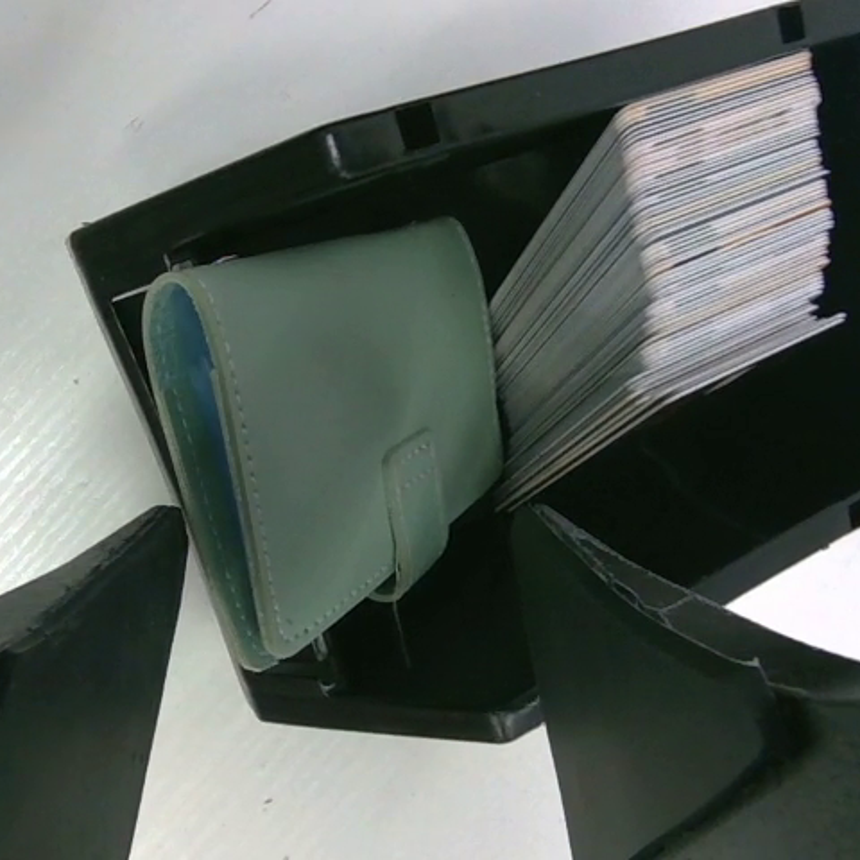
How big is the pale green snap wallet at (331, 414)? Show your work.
True size ~ 7.3 cm
Endpoints: (300, 249), (367, 597)
Apparent size = sqrt((367 - 300)**2 + (597 - 249)**2) = 354 px
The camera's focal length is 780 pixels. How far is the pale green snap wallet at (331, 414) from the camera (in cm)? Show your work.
Depth = focal length * true size / apparent size = 780 * 7.3 / 354 = 16.1 cm
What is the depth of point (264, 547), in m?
0.139
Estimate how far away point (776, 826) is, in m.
0.060
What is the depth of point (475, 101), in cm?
13.1
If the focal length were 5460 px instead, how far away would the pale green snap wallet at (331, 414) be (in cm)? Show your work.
Depth = focal length * true size / apparent size = 5460 * 7.3 / 354 = 112.6 cm
